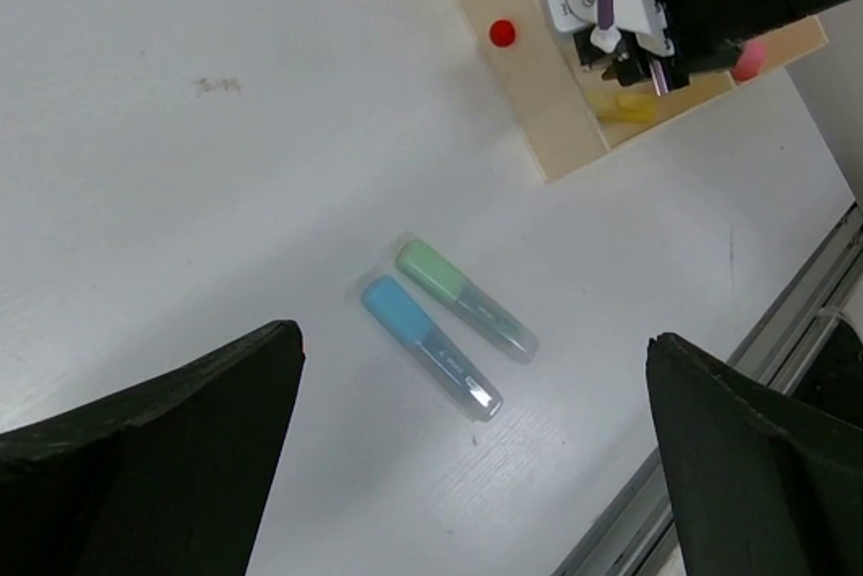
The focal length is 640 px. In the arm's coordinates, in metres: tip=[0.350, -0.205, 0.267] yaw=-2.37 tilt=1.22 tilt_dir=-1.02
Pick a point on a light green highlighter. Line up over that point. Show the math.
Light green highlighter: at (419, 262)
Going straight down, the gripper lands at: (263, 400)
Gap right in the picture ≈ 0.084 m
Gap up in the picture ≈ 0.091 m
Picture right, in the arm's axes = (cos(yaw), sin(yaw)) = (cos(-2.37), sin(-2.37)) = (-0.717, -0.697)
Picture up, in the arm's axes = (-sin(yaw), cos(yaw)) = (0.697, -0.717)
Move = gap right × picture right + gap up × picture up = 0.084 × (-0.717, -0.697) + 0.091 × (0.697, -0.717) = (0.003, -0.124) m
Target = tip + move = (0.350, -0.205) + (0.003, -0.124) = (0.353, -0.329) m
Distance to move = √(0.003² + (-0.124)²) = 0.124 m
Lined up before moving (within 0.02 m)? 0.124 ≥ 0.02, so no
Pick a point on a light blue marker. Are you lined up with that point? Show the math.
Light blue marker: at (386, 299)
Going straight down, the gripper lands at: (263, 400)
Gap right in the picture ≈ 0.064 m
Gap up in the picture ≈ 0.063 m
Picture right, in the arm's axes = (cos(yaw), sin(yaw)) = (cos(-2.37), sin(-2.37)) = (-0.717, -0.697)
Picture up, in the arm's axes = (-sin(yaw), cos(yaw)) = (0.697, -0.717)
Move = gap right × picture right + gap up × picture up = 0.064 × (-0.717, -0.697) + 0.063 × (0.697, -0.717) = (-0.002, -0.090) m
Target = tip + move = (0.350, -0.205) + (-0.002, -0.090) = (0.348, -0.295) m
Distance to move = √((-0.002)² + (-0.090)²) = 0.090 m
Lined up (within 0.02 m)? 0.090 ≥ 0.02, so no
